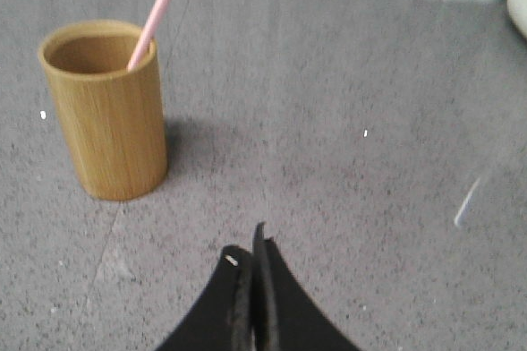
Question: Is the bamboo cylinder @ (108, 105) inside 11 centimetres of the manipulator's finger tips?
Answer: nope

